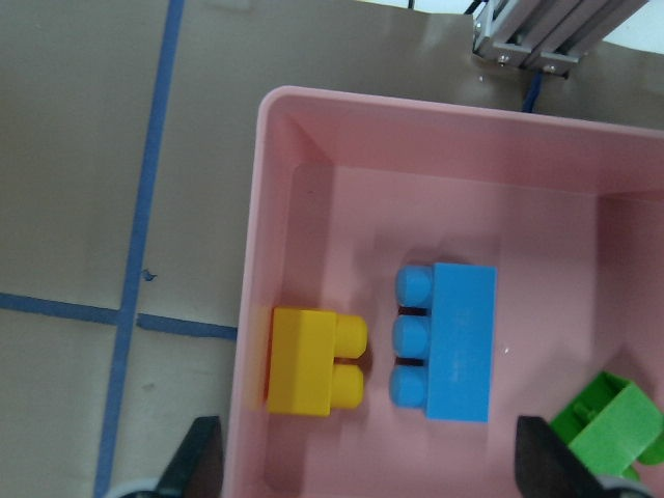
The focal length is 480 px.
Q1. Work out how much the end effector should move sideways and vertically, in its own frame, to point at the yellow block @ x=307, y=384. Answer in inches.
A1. To center the yellow block @ x=307, y=384 on the tool axis, the gripper moves 1.2 inches to the left and 1.4 inches down.

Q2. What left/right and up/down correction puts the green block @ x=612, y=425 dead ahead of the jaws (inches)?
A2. Adjust 6.2 inches to the right and 2.5 inches down.

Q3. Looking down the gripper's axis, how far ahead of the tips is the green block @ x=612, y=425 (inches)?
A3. Close to 5.1 inches.

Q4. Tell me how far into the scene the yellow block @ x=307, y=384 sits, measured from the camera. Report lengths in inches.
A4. Its depth is about 11.3 inches.

